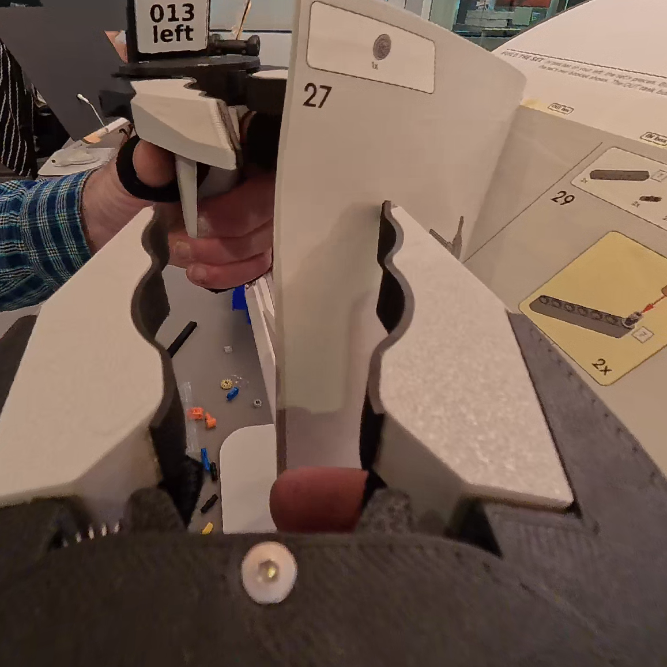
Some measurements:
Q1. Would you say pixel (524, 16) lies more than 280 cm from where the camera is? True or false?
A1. True

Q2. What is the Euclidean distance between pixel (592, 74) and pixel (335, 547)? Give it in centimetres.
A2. 29.4

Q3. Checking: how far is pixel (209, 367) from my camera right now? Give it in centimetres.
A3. 51.7

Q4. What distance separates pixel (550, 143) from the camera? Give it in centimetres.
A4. 23.6

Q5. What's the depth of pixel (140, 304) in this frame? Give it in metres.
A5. 0.089

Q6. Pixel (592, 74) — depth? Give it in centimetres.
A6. 25.4

